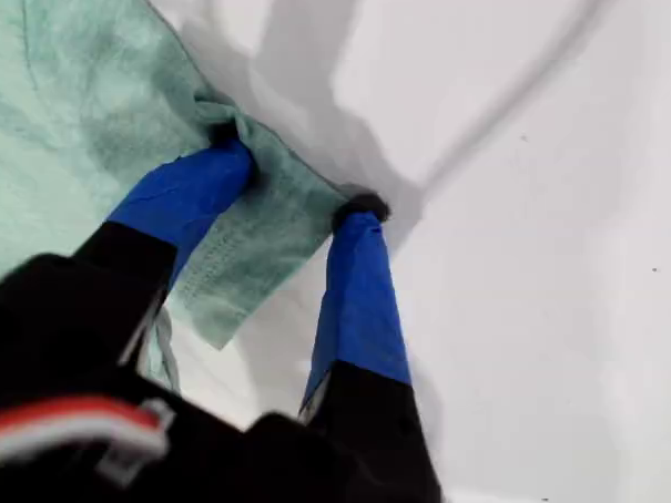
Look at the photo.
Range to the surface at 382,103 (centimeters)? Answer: 15.1 cm.
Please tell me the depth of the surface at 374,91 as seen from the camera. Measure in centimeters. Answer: 15.0 cm.
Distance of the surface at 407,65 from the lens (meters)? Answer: 0.143 m.
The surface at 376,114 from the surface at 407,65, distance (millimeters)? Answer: 16 mm.
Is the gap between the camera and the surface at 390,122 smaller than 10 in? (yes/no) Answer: Yes.
